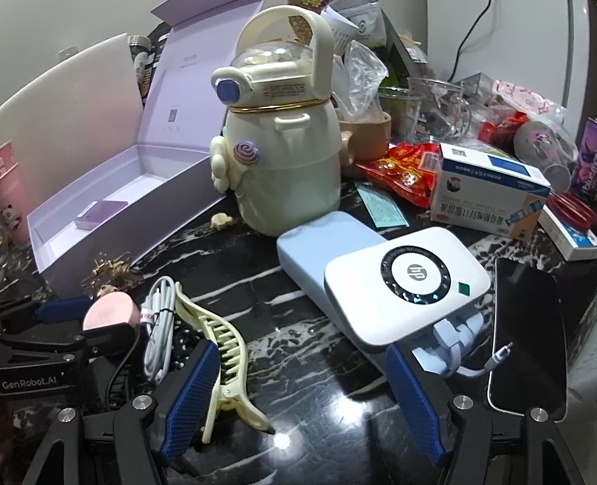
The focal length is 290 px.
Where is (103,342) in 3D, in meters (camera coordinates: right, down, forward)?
(-0.123, 0.059, 0.140)

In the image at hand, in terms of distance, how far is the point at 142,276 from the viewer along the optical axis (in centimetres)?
23.9

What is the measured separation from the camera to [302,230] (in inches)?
8.74

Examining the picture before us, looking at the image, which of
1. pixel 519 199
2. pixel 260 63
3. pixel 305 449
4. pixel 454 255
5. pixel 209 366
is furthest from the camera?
pixel 519 199

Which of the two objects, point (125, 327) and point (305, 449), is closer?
point (305, 449)

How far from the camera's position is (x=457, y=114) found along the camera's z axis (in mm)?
379

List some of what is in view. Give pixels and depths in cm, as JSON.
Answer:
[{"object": "phone", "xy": [531, 335], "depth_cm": 14.7}, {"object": "blue power bank", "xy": [323, 242], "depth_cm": 20.9}]

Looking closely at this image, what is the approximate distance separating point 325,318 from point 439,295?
8.2cm

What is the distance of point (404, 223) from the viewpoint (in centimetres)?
26.6

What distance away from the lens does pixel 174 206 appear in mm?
279

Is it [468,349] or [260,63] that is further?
[260,63]

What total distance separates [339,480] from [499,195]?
26.3 centimetres

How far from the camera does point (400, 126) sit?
0.359 m

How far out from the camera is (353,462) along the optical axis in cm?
11.5

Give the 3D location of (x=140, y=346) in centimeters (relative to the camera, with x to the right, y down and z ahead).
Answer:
(-11.2, 7.1, 16.9)

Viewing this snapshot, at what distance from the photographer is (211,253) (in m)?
0.257

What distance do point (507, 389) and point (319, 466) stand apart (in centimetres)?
12.3

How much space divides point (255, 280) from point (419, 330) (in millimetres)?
137
